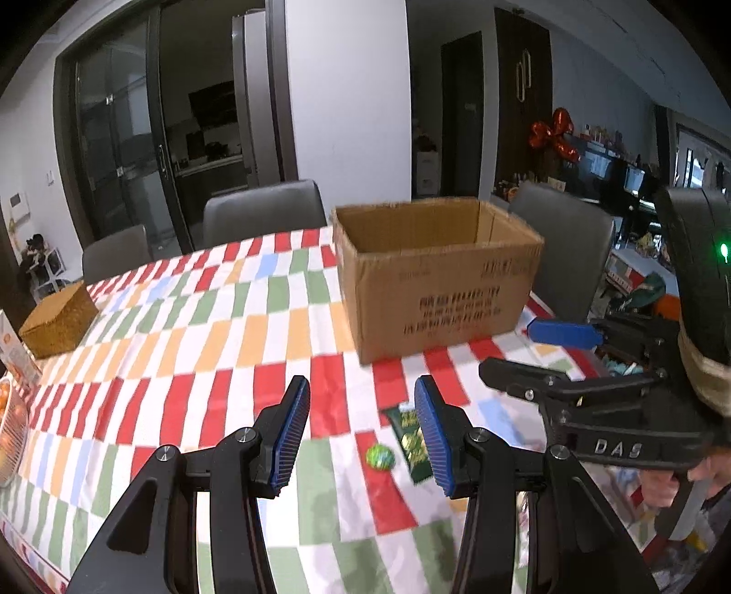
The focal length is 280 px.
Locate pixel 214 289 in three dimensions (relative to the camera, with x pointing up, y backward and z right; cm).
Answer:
(4.1, -49.9, -29.2)

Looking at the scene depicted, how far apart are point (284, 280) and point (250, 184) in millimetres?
1296

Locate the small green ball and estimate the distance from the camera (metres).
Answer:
(380,457), 0.232 metres

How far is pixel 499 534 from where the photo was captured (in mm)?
42

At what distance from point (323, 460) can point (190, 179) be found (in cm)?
366.5

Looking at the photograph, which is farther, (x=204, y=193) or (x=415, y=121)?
(x=415, y=121)

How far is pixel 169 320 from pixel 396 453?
1.462 ft

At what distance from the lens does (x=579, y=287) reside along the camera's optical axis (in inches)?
23.62

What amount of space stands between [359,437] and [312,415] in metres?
0.058

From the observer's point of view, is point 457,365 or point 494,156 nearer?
point 457,365

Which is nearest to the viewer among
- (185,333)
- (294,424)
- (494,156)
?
(294,424)

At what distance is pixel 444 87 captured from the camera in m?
2.468

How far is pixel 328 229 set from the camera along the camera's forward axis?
2.276ft

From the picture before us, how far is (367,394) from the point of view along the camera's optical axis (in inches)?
12.11

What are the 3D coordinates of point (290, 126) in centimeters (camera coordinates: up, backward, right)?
(88.4, -110.9, -34.4)

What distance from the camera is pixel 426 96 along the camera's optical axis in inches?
113.40

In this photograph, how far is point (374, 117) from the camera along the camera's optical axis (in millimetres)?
1150

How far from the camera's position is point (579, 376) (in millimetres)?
291
